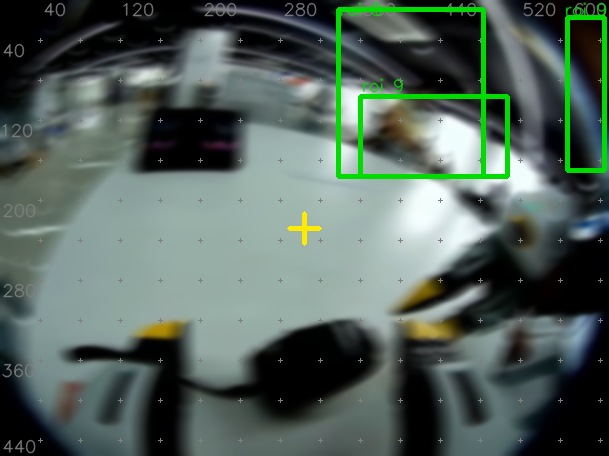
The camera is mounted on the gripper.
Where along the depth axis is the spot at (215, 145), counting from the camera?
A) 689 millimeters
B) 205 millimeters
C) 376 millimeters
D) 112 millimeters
C)

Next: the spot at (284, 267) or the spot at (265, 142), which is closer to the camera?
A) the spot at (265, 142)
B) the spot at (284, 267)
B)

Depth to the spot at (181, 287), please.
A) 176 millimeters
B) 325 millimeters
A)

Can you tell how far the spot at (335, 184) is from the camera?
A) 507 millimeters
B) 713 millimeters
A)

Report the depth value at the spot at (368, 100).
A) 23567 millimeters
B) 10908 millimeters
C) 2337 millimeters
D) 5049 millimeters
D)

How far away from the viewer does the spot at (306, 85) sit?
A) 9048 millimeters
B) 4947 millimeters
B)

